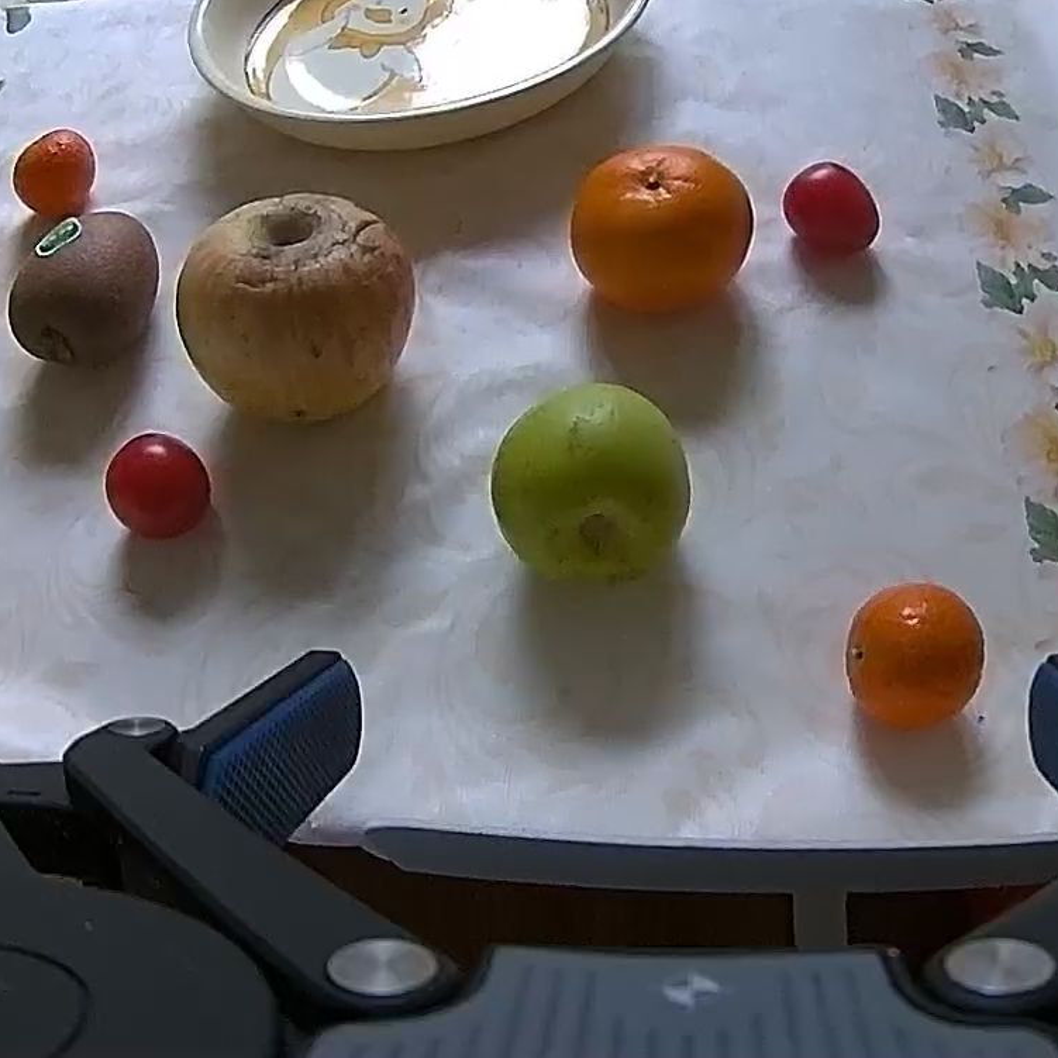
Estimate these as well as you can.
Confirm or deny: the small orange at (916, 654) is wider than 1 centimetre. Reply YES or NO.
YES.
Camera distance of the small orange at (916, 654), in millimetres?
248
